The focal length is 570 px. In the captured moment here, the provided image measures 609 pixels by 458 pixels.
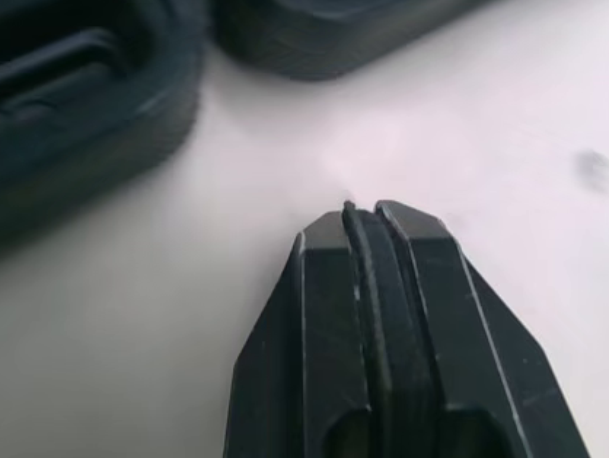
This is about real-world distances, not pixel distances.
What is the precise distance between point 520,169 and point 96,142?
8.1 cm

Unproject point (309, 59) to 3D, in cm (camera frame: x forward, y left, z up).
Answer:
(10.5, -0.1, 3.2)

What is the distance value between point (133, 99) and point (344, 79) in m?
0.05

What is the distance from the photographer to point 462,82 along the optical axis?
119 millimetres

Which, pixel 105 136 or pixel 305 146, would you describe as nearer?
pixel 105 136

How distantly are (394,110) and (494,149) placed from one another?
2.2 centimetres

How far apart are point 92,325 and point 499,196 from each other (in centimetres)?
7.8

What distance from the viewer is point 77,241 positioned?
0.10 meters

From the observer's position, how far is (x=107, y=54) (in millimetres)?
96

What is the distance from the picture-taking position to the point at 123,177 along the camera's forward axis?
98 mm

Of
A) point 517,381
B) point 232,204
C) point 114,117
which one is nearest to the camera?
point 517,381

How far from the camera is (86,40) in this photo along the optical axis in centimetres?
9.5

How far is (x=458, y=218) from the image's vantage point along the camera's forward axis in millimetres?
110

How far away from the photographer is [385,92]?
11.6 centimetres

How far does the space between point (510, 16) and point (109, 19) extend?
0.281 ft

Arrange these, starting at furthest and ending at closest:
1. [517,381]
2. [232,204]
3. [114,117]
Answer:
1. [232,204]
2. [114,117]
3. [517,381]

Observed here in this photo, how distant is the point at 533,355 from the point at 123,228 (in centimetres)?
7.0

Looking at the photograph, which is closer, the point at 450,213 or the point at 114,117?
the point at 114,117

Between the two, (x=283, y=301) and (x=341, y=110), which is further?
(x=341, y=110)

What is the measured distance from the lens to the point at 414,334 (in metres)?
0.06

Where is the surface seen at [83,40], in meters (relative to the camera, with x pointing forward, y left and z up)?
(0.095, 0.037, 0.032)

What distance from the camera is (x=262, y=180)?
0.352 feet

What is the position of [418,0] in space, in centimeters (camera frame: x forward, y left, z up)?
(10.0, -2.0, 4.1)
